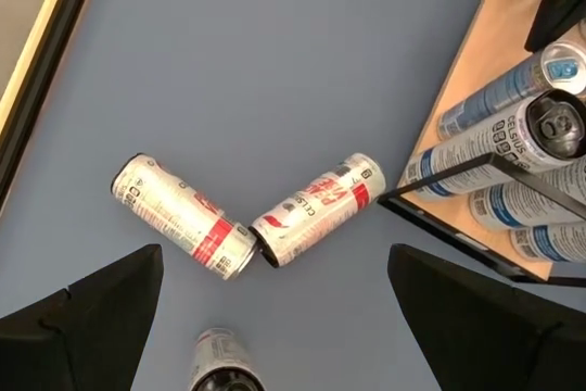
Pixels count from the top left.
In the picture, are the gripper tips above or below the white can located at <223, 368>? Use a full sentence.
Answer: In the picture, the gripper tips are above the white can located at <223, 368>.
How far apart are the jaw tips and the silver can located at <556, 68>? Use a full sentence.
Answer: The distance from the fingertips to the silver can located at <556, 68> is 13.1 inches.
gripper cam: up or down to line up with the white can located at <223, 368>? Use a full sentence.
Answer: Per the wrist feed, pointing the jaws at the white can located at <223, 368> needs a move down.
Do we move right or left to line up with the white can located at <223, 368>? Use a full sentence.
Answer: Relative to my fingers, the white can located at <223, 368> is on my left.
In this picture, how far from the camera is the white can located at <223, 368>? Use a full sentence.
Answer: The depth of the white can located at <223, 368> is 9.1 inches.
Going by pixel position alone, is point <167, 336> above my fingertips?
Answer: No.
